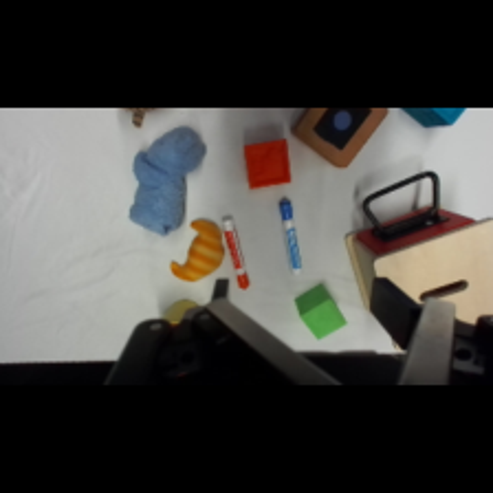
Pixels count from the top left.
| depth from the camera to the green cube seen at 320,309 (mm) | 429 |
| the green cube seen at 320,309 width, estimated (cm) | 6.0 |
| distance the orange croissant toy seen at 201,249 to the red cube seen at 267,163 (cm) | 16.5 |
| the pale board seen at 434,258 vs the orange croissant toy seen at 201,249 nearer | pale board |
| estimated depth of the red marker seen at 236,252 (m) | 0.428 |
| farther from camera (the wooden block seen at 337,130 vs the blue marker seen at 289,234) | blue marker |
